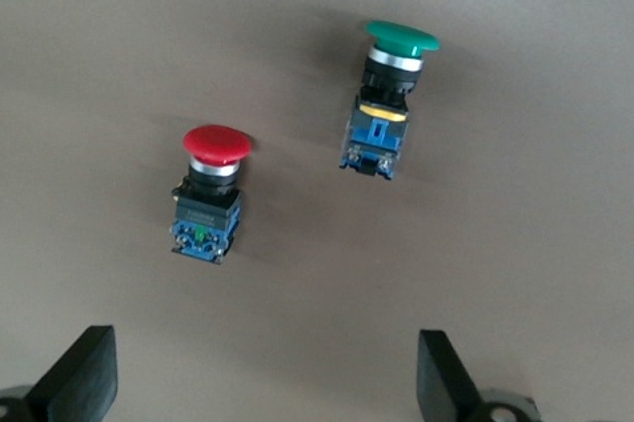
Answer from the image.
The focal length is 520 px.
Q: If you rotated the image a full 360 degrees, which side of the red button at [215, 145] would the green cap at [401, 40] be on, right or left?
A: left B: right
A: B: right
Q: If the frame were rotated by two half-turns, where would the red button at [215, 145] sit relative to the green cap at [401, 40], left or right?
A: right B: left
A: B: left
